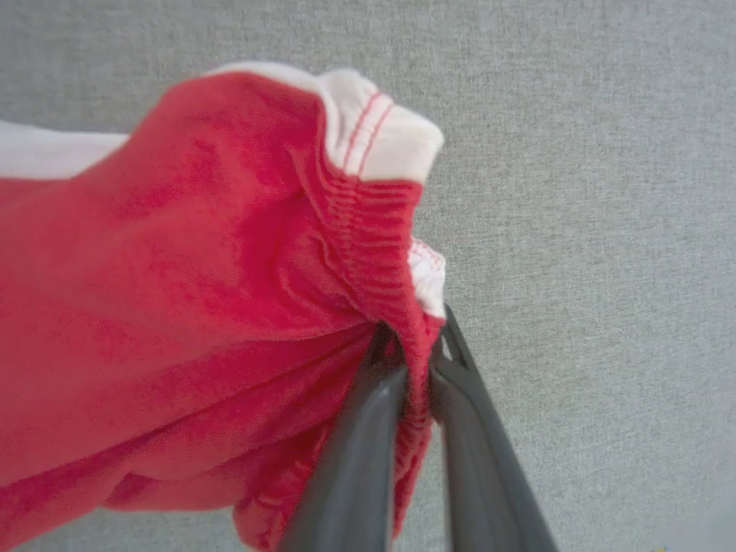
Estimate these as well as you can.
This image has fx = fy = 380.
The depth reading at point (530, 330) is 144 millimetres.
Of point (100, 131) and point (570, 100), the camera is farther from point (570, 100).
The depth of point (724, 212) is 156 millimetres.
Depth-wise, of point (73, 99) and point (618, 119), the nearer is point (73, 99).
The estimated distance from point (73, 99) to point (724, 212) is 255 millimetres.
